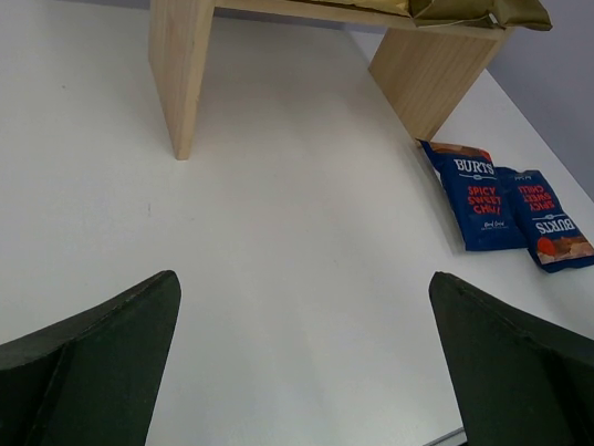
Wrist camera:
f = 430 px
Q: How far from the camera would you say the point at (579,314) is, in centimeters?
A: Depth: 58.9 centimeters.
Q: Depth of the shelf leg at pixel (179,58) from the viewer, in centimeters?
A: Approximately 45.7 centimeters.
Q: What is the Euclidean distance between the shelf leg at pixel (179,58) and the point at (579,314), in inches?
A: Straight line: 24.3 inches.
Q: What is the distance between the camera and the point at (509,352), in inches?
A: It's about 3.6 inches away.
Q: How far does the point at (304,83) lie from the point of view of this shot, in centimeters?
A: Approximately 70.1 centimeters.
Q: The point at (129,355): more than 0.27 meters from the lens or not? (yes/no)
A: no
